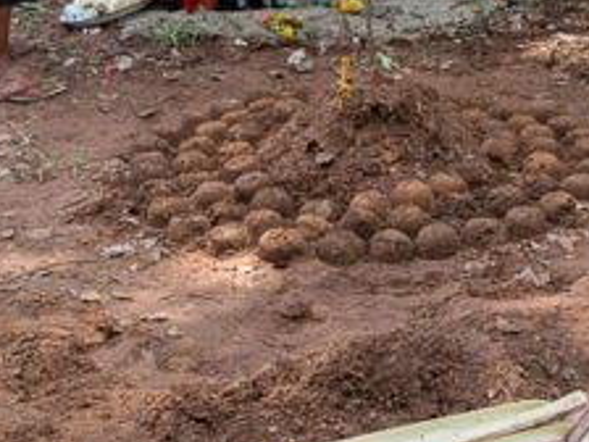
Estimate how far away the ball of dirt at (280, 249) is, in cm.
371.7
